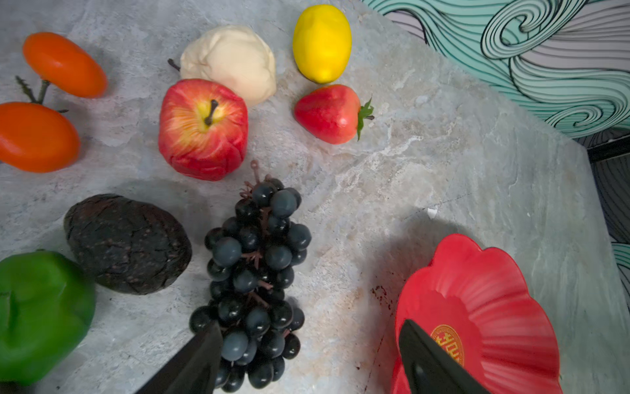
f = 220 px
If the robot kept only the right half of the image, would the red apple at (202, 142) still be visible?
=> No
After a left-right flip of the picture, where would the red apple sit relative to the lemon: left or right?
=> Right
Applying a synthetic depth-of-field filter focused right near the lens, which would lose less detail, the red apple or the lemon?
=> The red apple
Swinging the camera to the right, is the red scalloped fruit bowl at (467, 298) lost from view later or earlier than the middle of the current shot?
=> Later
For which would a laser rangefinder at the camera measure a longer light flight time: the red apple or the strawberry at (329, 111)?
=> The strawberry
